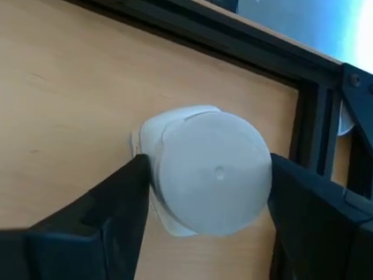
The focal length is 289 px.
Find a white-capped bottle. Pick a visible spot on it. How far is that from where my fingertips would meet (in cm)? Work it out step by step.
Where the fingertips would meet: pixel (210, 170), depth ~ 10.9 cm
White-capped bottle: pixel (208, 183), depth ~ 9.9 cm
Ahead = object depth - fingertip depth = 9.9 - 10.9 = -1.0 cm
Right of the fingertips ~ -0.2 cm
Down from the fingertips ~ 0.3 cm
Distance = sqrt(ahead**2 + right**2 + down**2) = sqrt((-1.0)**2 + (-0.2)**2 + 0.3**2) = 1.1 cm
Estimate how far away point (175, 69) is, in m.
0.18
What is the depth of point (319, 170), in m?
0.19
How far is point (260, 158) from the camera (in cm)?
10.1
